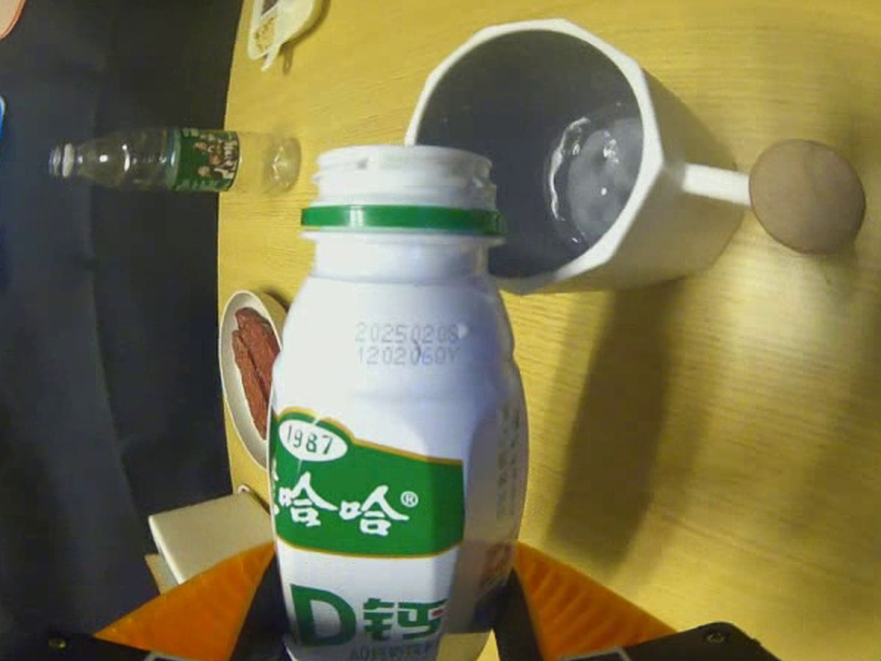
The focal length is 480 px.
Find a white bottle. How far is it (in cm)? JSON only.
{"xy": [401, 421], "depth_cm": 7.8}
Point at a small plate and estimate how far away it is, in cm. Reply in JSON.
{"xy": [243, 299], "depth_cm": 48.9}
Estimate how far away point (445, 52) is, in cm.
25.0
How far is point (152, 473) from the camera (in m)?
0.704
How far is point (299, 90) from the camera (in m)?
0.385
